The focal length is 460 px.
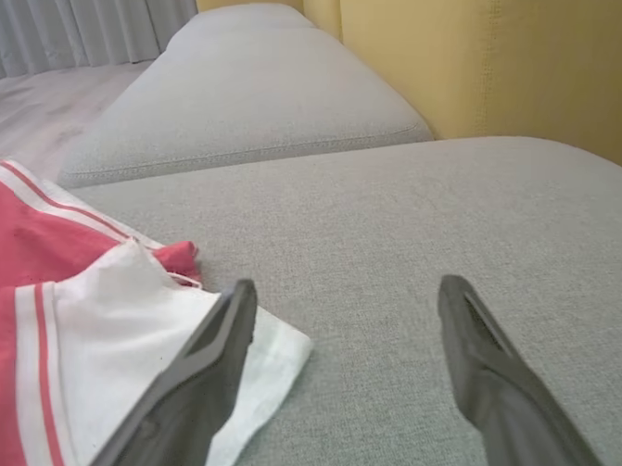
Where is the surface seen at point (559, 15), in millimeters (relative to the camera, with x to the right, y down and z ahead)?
(301, -264, 543)

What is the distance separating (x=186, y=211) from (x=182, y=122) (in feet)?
1.188

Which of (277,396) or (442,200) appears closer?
(277,396)

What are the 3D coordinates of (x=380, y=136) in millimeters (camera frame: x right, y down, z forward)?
(100, -137, 655)

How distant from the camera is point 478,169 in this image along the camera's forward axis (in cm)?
40.7

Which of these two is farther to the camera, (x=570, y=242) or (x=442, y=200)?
(x=442, y=200)

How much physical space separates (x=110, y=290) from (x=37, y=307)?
0.034m

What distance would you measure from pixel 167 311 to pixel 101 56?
12.644 ft

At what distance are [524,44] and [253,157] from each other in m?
0.380

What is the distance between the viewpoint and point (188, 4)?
344.1cm

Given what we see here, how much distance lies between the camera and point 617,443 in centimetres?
17.6

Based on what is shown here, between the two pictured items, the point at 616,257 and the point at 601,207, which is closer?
the point at 616,257

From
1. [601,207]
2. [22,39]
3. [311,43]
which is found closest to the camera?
[601,207]

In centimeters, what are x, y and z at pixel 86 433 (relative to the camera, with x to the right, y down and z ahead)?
(-9.5, 8.6, 19.6)

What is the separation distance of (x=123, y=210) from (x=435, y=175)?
26.5 cm

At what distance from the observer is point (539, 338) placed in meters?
0.225

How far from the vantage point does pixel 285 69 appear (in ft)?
3.005

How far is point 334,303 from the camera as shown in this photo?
25.8 cm

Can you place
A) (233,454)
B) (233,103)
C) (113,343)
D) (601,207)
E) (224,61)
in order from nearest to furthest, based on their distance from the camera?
(233,454)
(113,343)
(601,207)
(233,103)
(224,61)

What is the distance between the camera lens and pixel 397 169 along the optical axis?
42.2cm

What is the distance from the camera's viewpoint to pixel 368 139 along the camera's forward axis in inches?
25.67

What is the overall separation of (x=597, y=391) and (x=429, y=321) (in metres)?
0.084

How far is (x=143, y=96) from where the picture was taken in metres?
0.843
